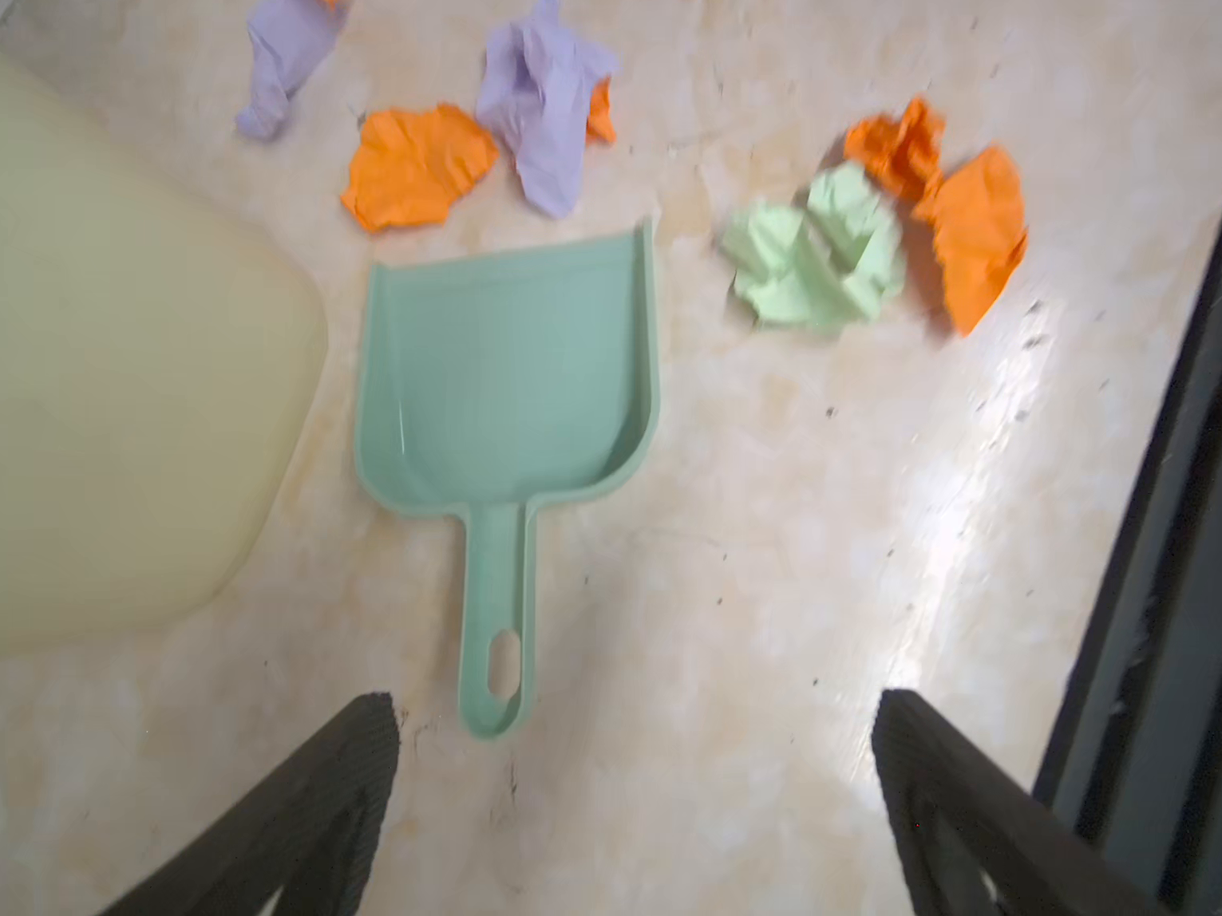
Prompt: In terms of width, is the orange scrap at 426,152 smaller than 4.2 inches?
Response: yes

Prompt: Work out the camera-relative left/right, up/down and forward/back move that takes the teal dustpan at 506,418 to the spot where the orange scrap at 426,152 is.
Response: 1.8 inches left, 5.1 inches up, 0.8 inches forward

